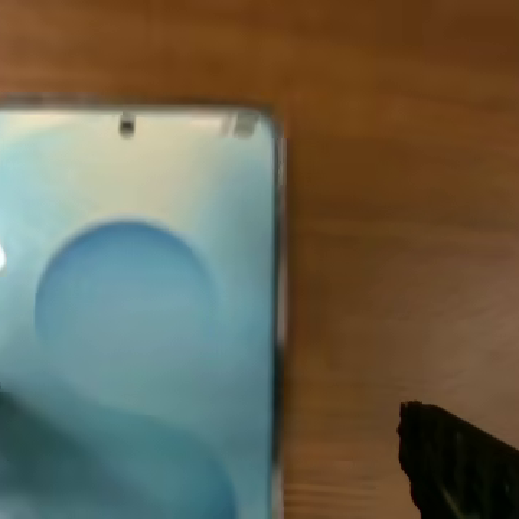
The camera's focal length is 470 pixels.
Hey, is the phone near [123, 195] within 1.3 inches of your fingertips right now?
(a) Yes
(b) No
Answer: b
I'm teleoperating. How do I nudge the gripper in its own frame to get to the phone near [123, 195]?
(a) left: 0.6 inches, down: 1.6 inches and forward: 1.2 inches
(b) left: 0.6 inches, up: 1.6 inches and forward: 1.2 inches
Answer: b
